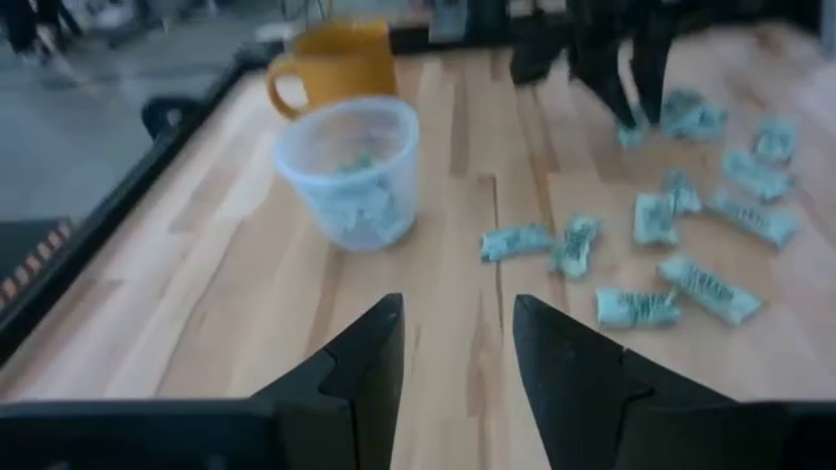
What's the sideways correction so the jaws line up with the orange mug in mm? A rough figure will do. Say it as you would aloud. -> left by eighty-six millimetres
What's the sideways correction so the jaws line up with the pale green paper sachet at <773, 223> in mm? A rough figure will do. Say it as you would aloud. -> right by two hundred thirty-eight millimetres
Looking down the gripper's axis, how far ahead of the tips is the pale green paper sachet at <773, 223> in mm? A rough figure will do. Say it as you would aloud. -> one hundred eighty-five millimetres
